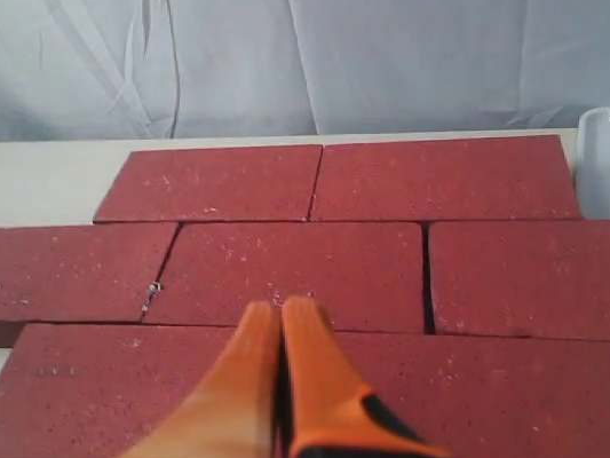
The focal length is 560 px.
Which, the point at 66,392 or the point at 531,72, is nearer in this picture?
the point at 66,392

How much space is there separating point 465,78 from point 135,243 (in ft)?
1.34

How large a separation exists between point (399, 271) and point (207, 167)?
0.26 meters

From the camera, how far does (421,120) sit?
27.65 inches

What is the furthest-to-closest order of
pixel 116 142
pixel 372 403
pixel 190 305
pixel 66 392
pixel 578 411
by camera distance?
pixel 116 142
pixel 190 305
pixel 66 392
pixel 578 411
pixel 372 403

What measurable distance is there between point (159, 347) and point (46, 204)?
0.35 metres

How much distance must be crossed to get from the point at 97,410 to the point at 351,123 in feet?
1.50

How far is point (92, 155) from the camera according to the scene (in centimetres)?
77.6

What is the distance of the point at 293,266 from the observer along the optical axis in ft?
1.66

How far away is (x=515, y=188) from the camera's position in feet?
1.73

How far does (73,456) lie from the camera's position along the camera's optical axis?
0.41 m

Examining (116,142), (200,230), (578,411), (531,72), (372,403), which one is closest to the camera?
(372,403)

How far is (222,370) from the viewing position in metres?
0.09

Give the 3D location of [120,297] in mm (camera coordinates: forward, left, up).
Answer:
(513, 167, -62)

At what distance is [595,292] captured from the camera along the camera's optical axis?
0.44 metres

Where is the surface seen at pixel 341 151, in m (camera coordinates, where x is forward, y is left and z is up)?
(0.606, -0.040, 0.084)

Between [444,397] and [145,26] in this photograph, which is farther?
[145,26]

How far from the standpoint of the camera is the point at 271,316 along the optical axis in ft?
0.35

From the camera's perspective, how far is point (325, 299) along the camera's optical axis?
1.558 ft

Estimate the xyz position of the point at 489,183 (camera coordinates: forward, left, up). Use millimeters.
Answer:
(535, -173, 43)

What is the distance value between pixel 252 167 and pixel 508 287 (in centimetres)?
29.1

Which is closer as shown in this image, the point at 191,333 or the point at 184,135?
the point at 191,333
